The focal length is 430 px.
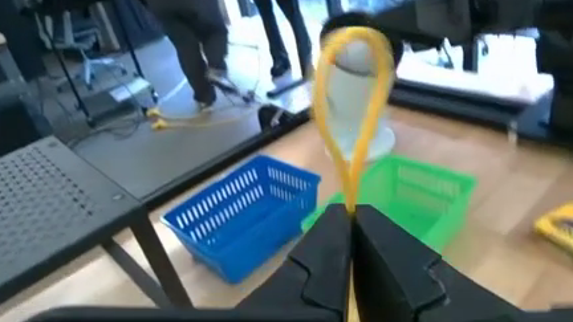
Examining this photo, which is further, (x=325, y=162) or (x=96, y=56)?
(x=96, y=56)

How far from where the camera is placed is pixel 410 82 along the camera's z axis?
756 millimetres

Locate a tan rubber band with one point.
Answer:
(352, 92)

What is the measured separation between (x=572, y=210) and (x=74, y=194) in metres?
0.47

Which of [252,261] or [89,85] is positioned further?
[89,85]

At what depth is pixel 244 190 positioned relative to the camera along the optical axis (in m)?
0.55

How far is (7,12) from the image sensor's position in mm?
3084

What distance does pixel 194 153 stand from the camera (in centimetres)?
254.2

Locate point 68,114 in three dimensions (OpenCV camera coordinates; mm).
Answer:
(-1625, -349, 3267)

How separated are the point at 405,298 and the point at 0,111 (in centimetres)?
299.5

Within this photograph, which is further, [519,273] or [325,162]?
[325,162]

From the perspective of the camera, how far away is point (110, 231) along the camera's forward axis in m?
0.32

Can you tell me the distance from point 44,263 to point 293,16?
2.96m

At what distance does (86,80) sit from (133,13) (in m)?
0.91

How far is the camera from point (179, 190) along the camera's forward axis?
24.36 inches

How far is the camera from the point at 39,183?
1.262 ft

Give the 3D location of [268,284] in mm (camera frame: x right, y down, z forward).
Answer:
(-3, 19, 66)

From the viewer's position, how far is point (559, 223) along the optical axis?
0.41 metres
